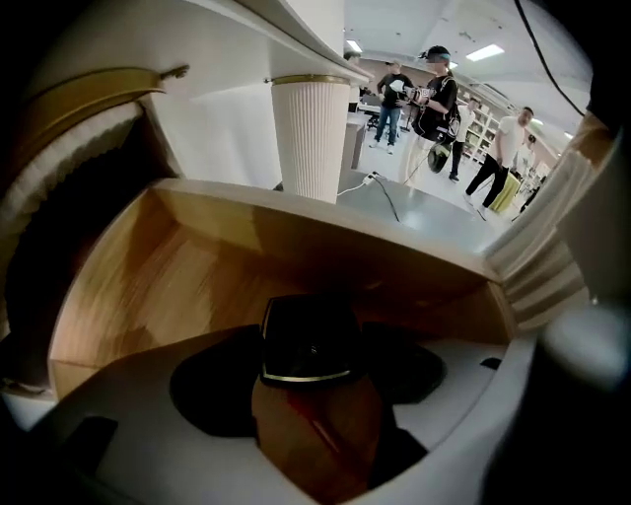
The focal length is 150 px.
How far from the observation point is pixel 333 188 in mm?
678

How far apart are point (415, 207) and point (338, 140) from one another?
2.525ft

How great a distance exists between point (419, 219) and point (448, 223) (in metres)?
0.251

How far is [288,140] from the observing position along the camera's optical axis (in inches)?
18.23

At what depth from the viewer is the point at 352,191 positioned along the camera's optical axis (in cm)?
104.9

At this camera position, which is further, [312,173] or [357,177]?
[357,177]

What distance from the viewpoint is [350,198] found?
1.005m

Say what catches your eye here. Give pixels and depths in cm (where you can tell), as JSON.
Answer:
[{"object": "open wooden drawer", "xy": [149, 287]}, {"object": "white ribbed table pedestal", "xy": [311, 132], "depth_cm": 43.2}]

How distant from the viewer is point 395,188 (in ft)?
3.423

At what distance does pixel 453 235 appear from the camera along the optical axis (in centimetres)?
78.6

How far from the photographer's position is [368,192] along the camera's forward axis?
1038 mm

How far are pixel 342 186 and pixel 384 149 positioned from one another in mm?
1835

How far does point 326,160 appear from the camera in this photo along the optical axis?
534mm

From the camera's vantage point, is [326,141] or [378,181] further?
[378,181]

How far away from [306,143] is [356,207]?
1.932ft

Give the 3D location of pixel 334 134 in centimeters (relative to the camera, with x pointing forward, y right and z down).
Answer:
(46.2, 7.5, -43.2)

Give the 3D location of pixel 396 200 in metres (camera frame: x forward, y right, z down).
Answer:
(0.963, 0.594, -0.369)
